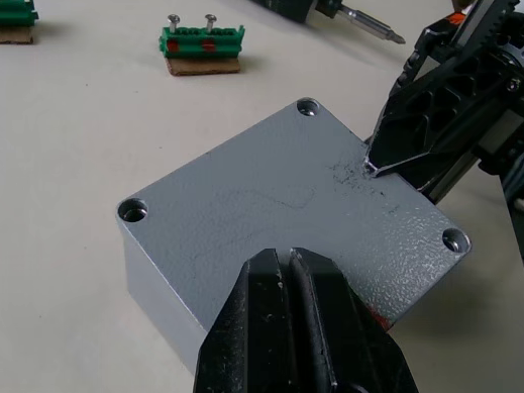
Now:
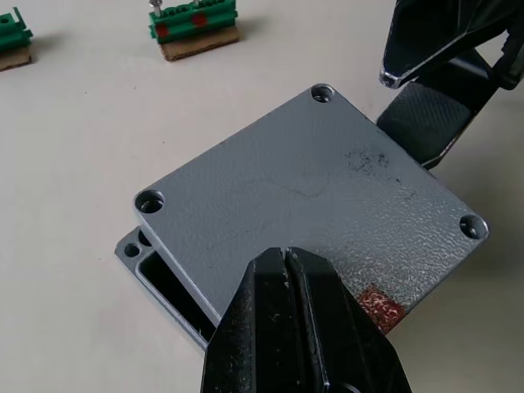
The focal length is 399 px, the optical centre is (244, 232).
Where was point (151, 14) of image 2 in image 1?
[166, 29]
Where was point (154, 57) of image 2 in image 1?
[159, 68]
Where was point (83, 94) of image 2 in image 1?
[82, 86]
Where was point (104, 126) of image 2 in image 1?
[101, 121]
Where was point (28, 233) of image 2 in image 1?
[6, 211]
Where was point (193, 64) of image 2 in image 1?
[194, 83]
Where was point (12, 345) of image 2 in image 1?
out of view
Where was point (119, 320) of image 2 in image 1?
[95, 314]
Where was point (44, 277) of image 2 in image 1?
[19, 258]
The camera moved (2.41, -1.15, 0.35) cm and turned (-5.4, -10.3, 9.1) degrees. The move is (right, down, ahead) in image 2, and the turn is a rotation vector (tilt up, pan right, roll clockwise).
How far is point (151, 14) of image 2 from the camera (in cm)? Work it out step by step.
Same point in image 1: (166, 29)
Lens distortion: small
With the camera's turn undone = (166, 29) rotated by (5.4, 10.3, -9.1) degrees = (202, -5)
Disparity in x = 202 - 151 = 51 px
Pixels from centre = 202 - 244 = -42 px
Depth = (focal length × move right - pixels from centre × move ahead) / disparity = (399 × 2.41 - (-42) × 0.35) / 51 = (961.59 - (-14.7)) / 51 = 976.29 / 51 = 19.1 cm
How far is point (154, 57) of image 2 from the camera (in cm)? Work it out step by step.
Same point in image 1: (159, 68)
Lens distortion: small
With the camera's turn undone = (159, 68) rotated by (5.4, 10.3, -9.1) degrees = (202, 38)
Disparity in x = 202 - 154 = 48 px
Pixels from centre = 202 - 244 = -42 px
Depth = (focal length × move right - pixels from centre × move ahead) / disparity = (399 × 2.41 - (-42) × 0.35) / 48 = (961.59 - (-14.7)) / 48 = 976.29 / 48 = 20.3 cm
